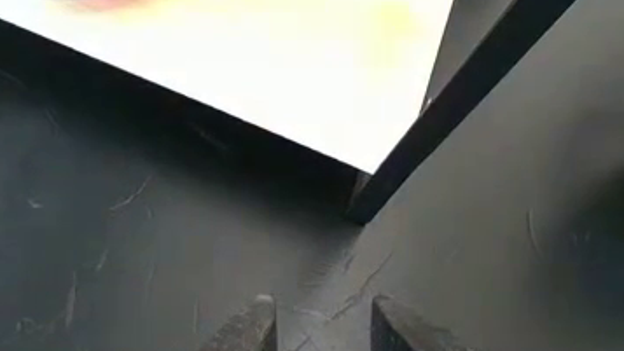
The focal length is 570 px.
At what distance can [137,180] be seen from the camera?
21.9cm

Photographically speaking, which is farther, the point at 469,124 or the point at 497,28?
the point at 469,124

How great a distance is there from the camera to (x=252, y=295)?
209mm

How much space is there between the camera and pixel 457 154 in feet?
0.873

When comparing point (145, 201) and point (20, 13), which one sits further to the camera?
point (145, 201)

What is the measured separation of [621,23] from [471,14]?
0.097 meters

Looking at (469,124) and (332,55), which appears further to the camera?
(469,124)

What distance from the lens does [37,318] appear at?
186mm

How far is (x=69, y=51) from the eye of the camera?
0.238 m

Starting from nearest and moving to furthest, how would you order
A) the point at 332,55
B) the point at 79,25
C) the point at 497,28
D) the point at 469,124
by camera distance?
the point at 497,28 < the point at 79,25 < the point at 332,55 < the point at 469,124

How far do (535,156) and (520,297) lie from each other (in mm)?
74

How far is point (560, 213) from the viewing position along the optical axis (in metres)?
0.265

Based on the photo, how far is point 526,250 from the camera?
251 millimetres

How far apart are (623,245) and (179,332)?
7.99 inches

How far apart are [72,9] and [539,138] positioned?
21.6 centimetres

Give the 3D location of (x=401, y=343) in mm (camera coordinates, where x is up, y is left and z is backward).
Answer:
(-25, -13, -85)

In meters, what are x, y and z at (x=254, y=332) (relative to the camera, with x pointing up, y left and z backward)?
(-0.024, 0.009, -0.084)

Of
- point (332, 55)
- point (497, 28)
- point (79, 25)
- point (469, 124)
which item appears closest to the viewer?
point (497, 28)

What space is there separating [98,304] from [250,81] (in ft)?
0.313

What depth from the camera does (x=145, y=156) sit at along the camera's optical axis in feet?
0.739

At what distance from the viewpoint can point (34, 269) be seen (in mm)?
193

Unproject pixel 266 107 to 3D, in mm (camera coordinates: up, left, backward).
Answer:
(23, 16, -196)

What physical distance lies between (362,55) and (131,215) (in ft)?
0.350
